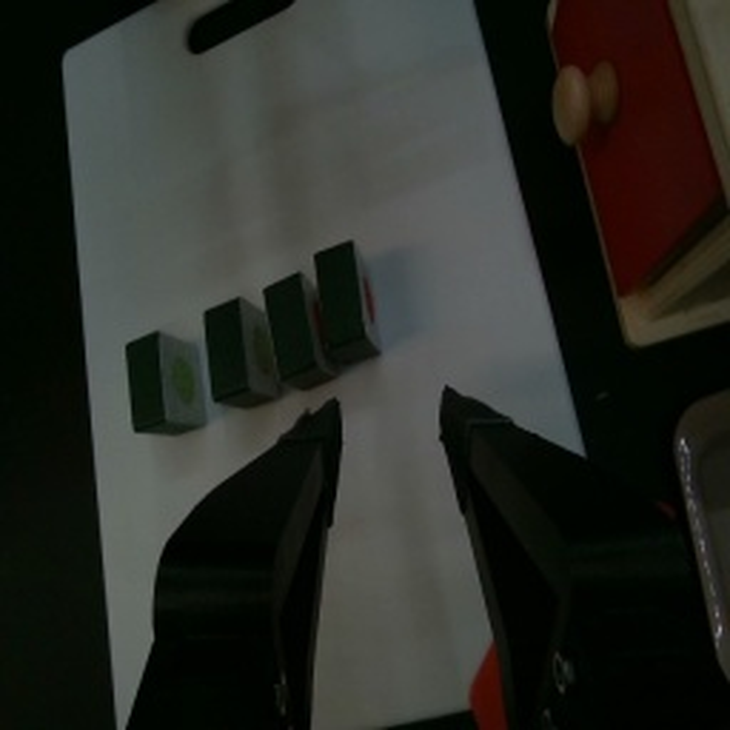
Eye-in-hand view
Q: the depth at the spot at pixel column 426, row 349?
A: roughly 230 millimeters
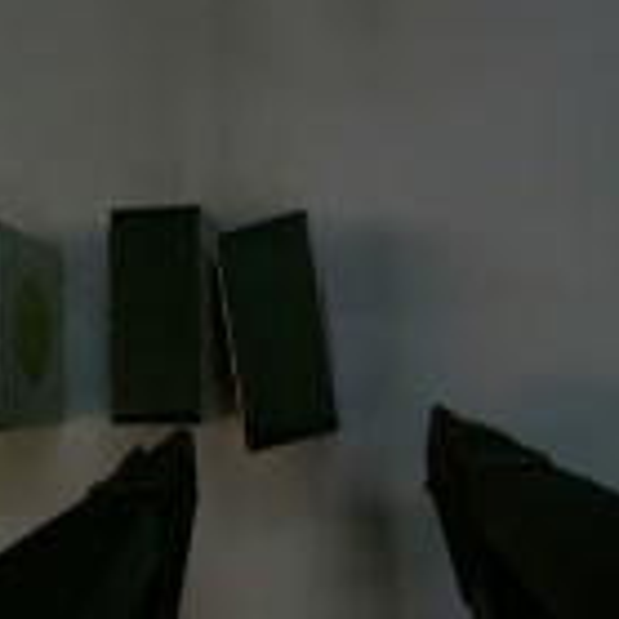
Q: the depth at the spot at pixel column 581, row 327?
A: roughly 175 millimeters
